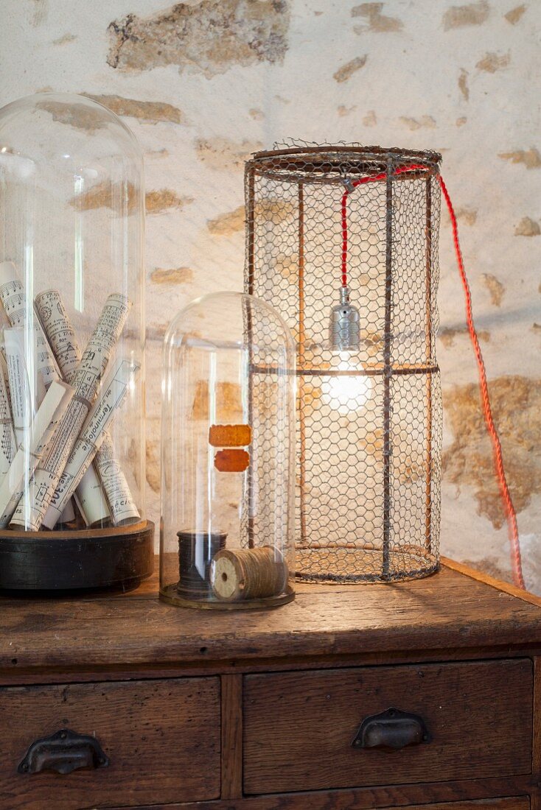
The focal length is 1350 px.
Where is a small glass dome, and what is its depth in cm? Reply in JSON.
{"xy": [228, 455], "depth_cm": 160.7}
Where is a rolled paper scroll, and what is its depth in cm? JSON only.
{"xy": [73, 413], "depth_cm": 160.3}
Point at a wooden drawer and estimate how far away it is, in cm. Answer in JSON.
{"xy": [344, 697], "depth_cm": 147.2}
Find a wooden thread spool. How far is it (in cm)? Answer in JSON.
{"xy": [248, 573], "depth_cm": 153.6}
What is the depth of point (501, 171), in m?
1.99
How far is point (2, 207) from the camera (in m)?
1.67
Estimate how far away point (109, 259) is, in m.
1.69
